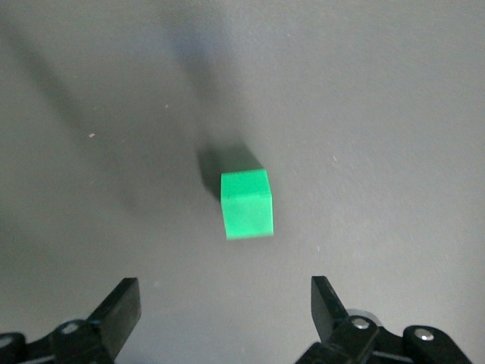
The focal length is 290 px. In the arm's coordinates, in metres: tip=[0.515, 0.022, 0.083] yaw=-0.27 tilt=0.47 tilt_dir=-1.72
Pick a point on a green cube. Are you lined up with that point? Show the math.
Green cube: pixel (246, 199)
Going straight down, the gripper lands at: (225, 226)
Offset right in the image ~ 0.016 m
Offset up in the image ~ 0.023 m
Image right, in the arm's axes = (cos(yaw), sin(yaw)) = (cos(-0.27), sin(-0.27)) = (0.964, -0.267)
Image up, in the arm's axes = (-sin(yaw), cos(yaw)) = (0.267, 0.964)
Move = offset right * image right + offset up * image up = 0.016 * (0.964, -0.267) + 0.023 * (0.267, 0.964) = (0.022, 0.018) m
Target = tip + move = (0.515, 0.022) + (0.022, 0.018) = (0.537, 0.040) m
Distance to move = sqrt(0.022**2 + 0.018**2) = 0.028 m
Lined up (within 0.02 m)? 0.028 >= 0.02, so no
